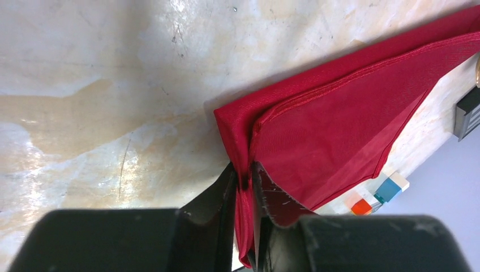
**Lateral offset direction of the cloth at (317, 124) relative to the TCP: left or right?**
Right

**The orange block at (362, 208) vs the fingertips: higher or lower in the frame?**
Lower

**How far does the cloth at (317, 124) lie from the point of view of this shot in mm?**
166 millimeters

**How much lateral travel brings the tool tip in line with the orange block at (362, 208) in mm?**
Right 241 millimeters

